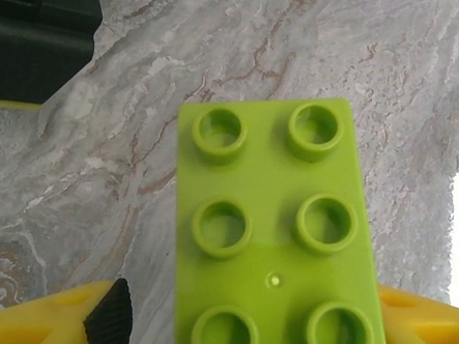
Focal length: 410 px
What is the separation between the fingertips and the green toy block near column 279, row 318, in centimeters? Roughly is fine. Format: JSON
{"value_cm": 4}

